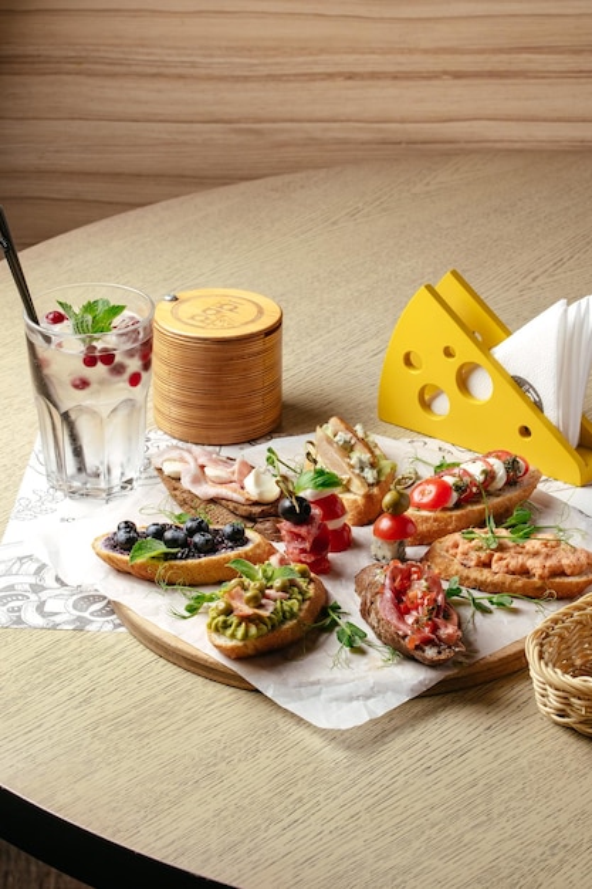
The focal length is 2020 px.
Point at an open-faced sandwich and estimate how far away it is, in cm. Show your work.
Location: (181, 550)
Opposite edges: (94, 550), (276, 550)
Size in the image = 276 − 94 = 182 px
Actual size ≈ 11.2 cm
Distance = focal length × actual size ÷ size in the image = 2020 × 11.2 ÷ 182 = 124.3 cm
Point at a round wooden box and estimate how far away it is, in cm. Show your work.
Location: (217, 365)
Opposite edges: (216, 443), (217, 290)
Size in the image = √((217 − 216)² + (443 − 290)²) = 153 px
Actual size ≈ 10.8 cm
Distance = focal length × actual size ÷ size in the image = 2020 × 10.8 ÷ 153 = 142.6 cm
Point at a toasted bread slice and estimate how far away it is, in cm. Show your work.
Location: (186, 565)
Opposite edges: (104, 561), (276, 551)
Size in the image = √((276 − 104)² + (561 − 551)²) = 172 px
Actual size ≈ 10.6 cm
Distance = focal length × actual size ÷ size in the image = 2020 × 10.6 ÷ 172 = 124.5 cm
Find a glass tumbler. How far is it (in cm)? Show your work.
Location: (92, 385)
Opposite edges: (92, 283), (92, 496)
Size in the image = 496 − 283 = 213 px
Actual size ≈ 14.4 cm
Distance = focal length × actual size ÷ size in the image = 2020 × 14.4 ÷ 213 = 136.6 cm
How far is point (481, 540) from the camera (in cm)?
126.8
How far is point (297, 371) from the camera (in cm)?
154.4
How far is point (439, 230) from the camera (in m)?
1.785
